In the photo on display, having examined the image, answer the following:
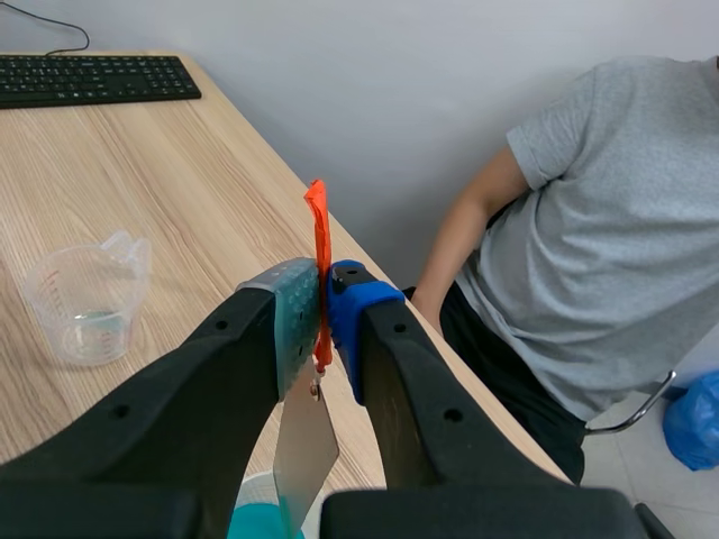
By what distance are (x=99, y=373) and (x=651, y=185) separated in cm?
73.3

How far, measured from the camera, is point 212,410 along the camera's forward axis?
7.9cm

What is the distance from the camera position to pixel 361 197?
3.488ft

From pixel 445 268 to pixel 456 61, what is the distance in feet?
1.296

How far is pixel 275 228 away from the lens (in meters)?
0.619

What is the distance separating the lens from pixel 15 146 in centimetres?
56.5

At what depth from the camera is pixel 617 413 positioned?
147.7 cm

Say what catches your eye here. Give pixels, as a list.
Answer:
- orange strip (321, 241)

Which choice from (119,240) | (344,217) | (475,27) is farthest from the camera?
(344,217)

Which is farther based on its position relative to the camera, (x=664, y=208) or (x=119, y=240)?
(x=664, y=208)

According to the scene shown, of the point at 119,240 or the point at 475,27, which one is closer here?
the point at 119,240

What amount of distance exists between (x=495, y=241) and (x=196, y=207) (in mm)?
529

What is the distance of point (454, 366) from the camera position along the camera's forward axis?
557 millimetres

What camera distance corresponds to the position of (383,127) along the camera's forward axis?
931 mm

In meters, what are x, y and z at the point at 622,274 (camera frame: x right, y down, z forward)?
(0.397, 0.012, 0.676)

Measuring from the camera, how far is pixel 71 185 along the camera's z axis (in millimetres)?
553

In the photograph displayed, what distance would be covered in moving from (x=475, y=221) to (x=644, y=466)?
1.252 metres

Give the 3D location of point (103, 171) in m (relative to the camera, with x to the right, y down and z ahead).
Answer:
(-0.354, -0.130, 0.587)
